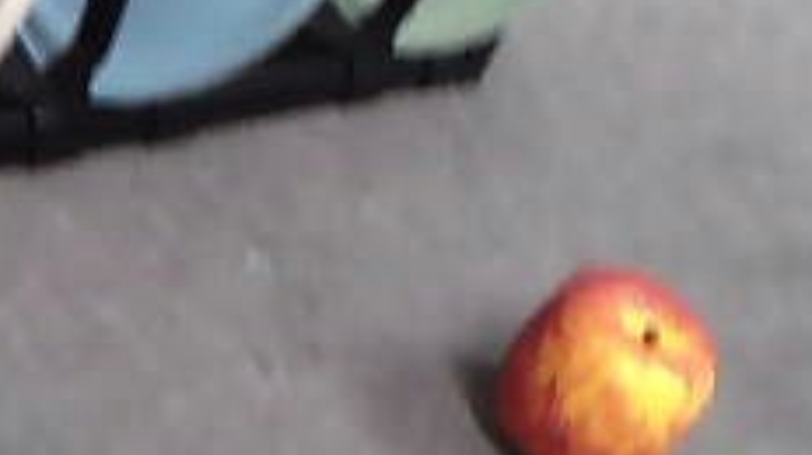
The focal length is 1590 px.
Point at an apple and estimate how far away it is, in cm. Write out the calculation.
Pixel: (614, 372)
Edges: (536, 314), (670, 447)
Size in the image = √((670 − 536)² + (447 − 314)²) = 189 px
Actual size ≈ 6.4 cm
Distance from the camera = focal length × actual size ÷ size in the image = 1590 × 6.4 ÷ 189 = 53.8 cm
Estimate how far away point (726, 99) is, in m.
0.815
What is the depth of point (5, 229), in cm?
55.5
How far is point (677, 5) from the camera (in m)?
0.869
